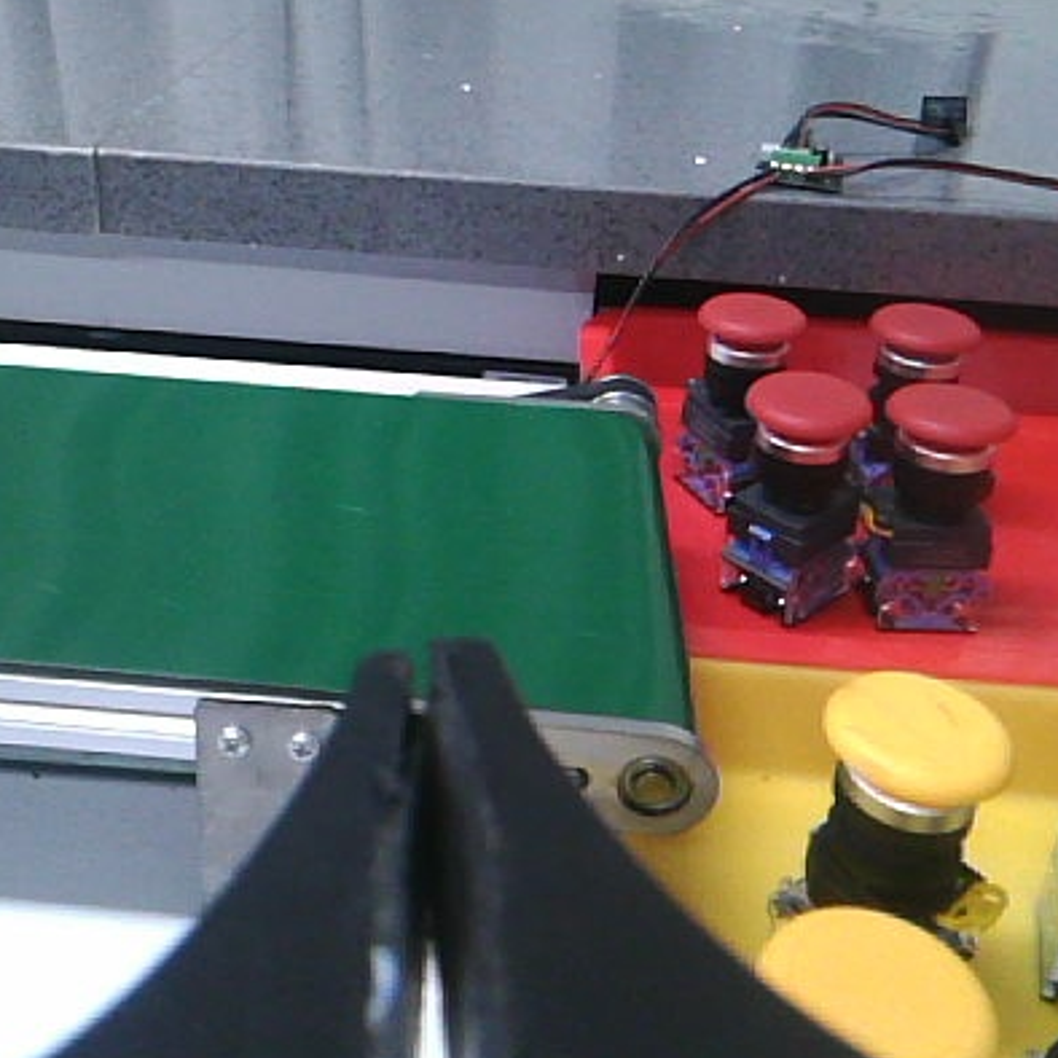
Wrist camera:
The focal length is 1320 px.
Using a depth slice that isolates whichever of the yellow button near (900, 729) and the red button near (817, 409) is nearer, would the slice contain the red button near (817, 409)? No
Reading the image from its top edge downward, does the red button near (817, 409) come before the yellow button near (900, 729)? Yes
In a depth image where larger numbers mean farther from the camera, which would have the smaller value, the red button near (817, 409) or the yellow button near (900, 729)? The yellow button
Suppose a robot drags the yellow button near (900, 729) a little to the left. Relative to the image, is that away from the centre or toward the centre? Toward the centre
